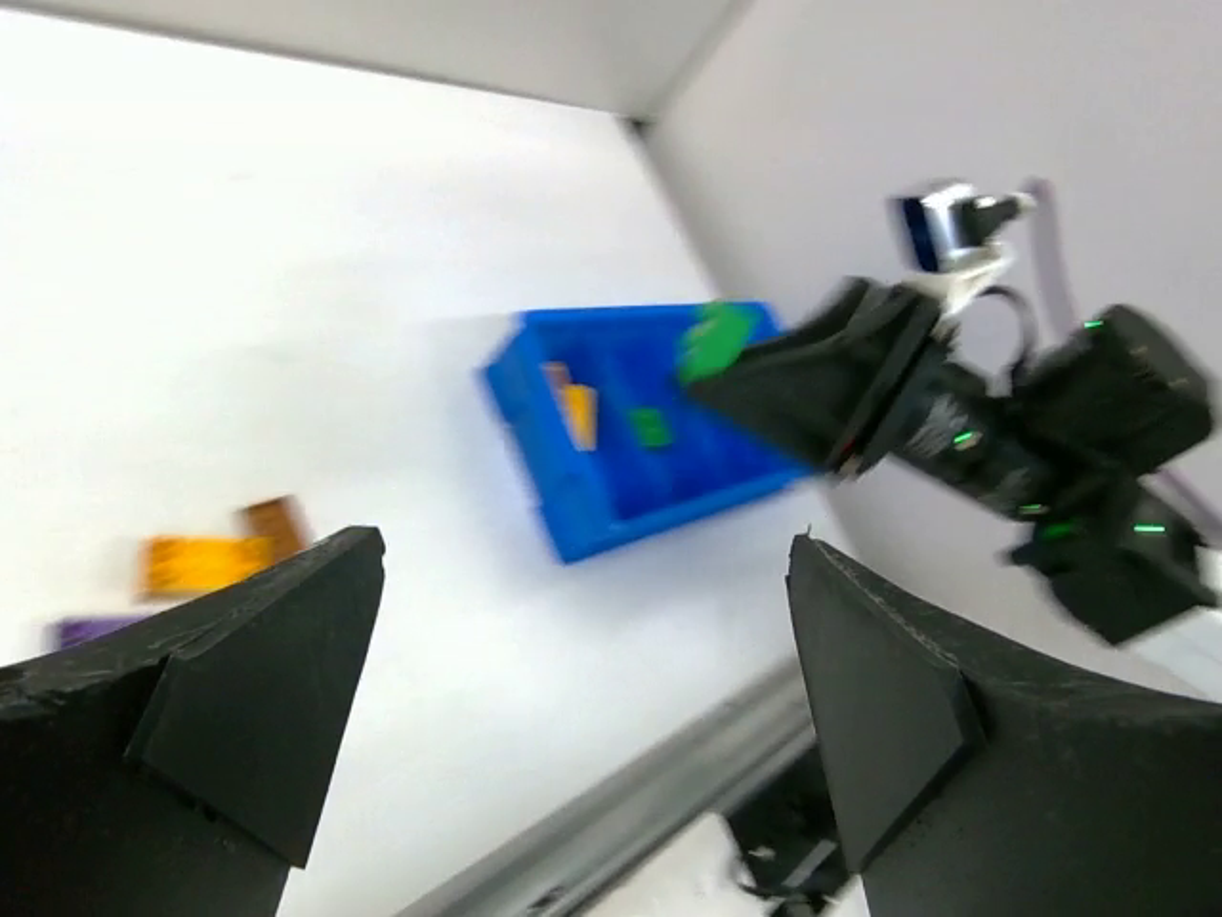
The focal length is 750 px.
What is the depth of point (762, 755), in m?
0.657
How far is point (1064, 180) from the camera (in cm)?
67.5
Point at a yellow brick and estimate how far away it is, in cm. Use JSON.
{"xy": [180, 564], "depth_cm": 43.1}
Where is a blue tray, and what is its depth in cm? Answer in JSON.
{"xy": [625, 491], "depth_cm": 67.3}
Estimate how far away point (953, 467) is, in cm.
38.5
